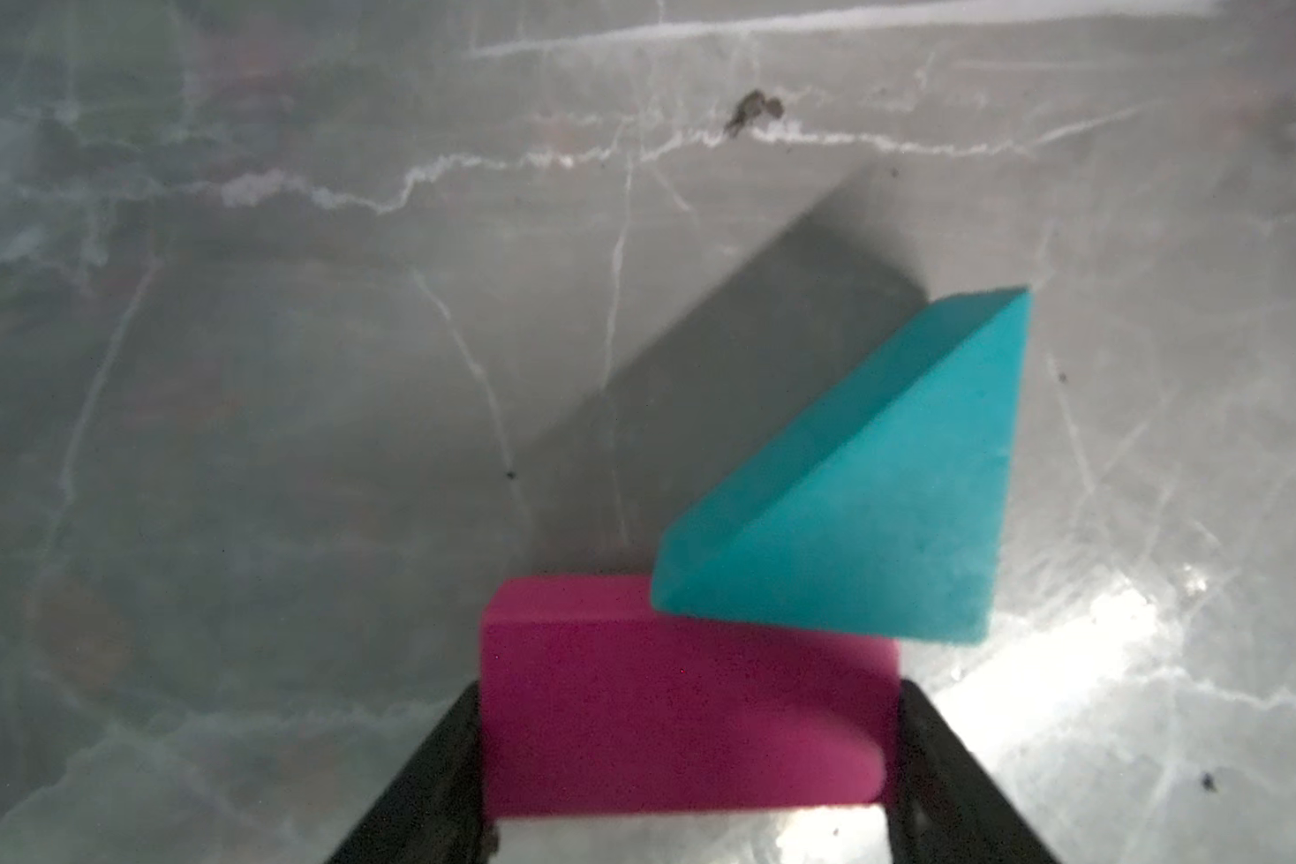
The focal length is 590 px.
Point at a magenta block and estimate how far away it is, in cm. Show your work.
Location: (644, 710)
Edges: (480, 698), (899, 687)
Apparent span = √((899 − 480)² + (698 − 687)²) = 419 px
Actual span ≈ 5.9 cm
Depth = focal length × actual span / apparent span = 590 × 5.9 / 419 = 8.3 cm
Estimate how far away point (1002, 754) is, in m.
0.099
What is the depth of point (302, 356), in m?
0.100
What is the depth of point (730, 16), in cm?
9.6
